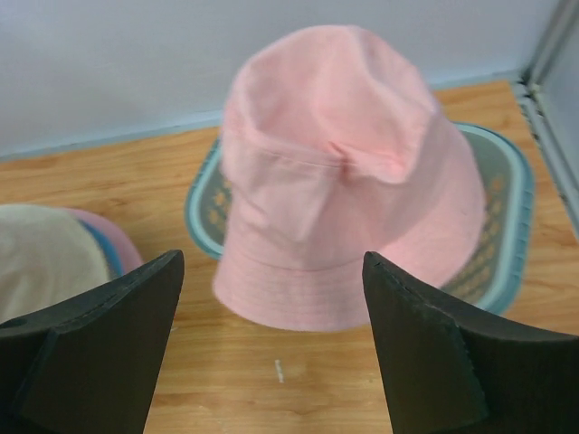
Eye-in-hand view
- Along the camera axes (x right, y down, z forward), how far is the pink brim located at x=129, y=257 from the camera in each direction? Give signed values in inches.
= (-7.4, 2.0, 16.4)
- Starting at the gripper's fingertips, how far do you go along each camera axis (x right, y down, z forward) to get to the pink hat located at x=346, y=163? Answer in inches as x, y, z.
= (1.8, -2.1, 3.4)
